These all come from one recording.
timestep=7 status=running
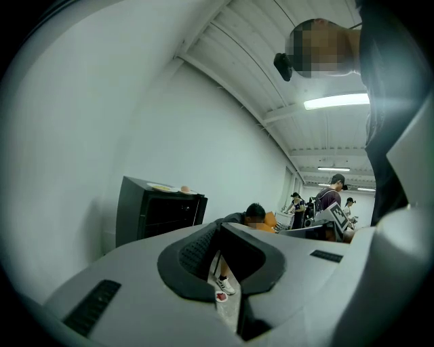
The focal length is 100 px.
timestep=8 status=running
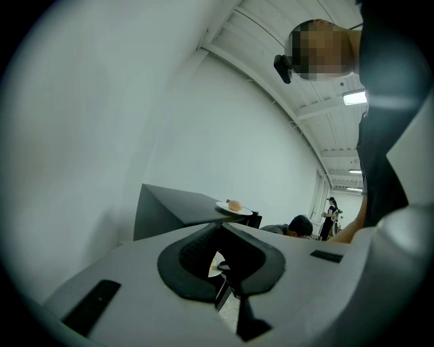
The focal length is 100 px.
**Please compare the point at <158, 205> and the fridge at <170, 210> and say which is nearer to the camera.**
The fridge at <170, 210> is nearer the lens.

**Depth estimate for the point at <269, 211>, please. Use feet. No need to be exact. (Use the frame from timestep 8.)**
5 feet from the camera.

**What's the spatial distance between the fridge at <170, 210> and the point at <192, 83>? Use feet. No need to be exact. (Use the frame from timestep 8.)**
My estimate is 4 feet.

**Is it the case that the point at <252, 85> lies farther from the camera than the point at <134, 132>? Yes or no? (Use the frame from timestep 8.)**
yes

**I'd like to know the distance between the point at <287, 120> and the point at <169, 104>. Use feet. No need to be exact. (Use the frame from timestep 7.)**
Approximately 7 feet.

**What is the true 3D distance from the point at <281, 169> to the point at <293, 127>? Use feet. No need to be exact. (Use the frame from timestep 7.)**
Around 4 feet.

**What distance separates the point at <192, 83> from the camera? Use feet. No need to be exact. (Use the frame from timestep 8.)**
Around 3 feet.

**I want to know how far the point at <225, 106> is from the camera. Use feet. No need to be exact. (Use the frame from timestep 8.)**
The point at <225, 106> sits about 3 feet away.

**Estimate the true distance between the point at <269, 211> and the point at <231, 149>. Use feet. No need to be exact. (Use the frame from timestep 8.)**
About 4 feet apart.

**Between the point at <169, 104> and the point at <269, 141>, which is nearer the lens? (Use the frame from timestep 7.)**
The point at <169, 104> is nearer.

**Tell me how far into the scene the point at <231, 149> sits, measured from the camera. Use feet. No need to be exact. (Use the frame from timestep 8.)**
Close to 3 feet.

